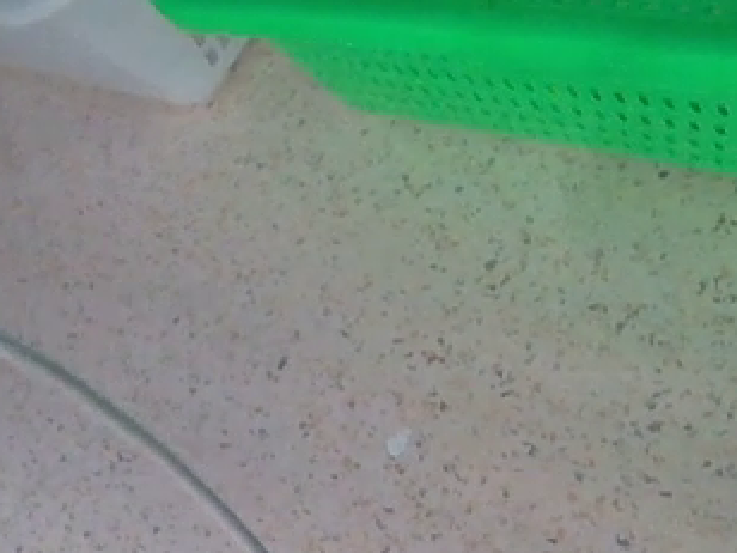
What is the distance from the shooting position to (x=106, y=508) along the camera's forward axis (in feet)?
1.16

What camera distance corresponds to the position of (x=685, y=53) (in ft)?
0.69

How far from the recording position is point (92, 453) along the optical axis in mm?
371

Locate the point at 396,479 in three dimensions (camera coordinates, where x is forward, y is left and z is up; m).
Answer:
(0.301, -0.009, -0.066)

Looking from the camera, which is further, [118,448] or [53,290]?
[53,290]

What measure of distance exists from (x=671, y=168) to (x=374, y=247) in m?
0.11

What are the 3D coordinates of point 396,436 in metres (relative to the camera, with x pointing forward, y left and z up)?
(0.309, -0.009, -0.054)

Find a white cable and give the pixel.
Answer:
(61, 379)

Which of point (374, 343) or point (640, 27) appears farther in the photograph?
point (374, 343)

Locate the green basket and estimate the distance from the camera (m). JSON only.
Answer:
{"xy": [644, 41], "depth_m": 0.215}

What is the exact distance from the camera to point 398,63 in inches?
12.27

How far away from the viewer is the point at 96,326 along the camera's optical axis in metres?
0.41

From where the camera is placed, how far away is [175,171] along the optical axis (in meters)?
0.44

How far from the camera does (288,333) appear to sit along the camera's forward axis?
35.6cm

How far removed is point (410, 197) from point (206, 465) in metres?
0.13

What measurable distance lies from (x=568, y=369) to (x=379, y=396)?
0.217ft

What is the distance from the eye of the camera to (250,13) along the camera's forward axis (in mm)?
297

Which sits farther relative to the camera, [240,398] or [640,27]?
[240,398]

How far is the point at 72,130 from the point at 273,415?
24.4 cm
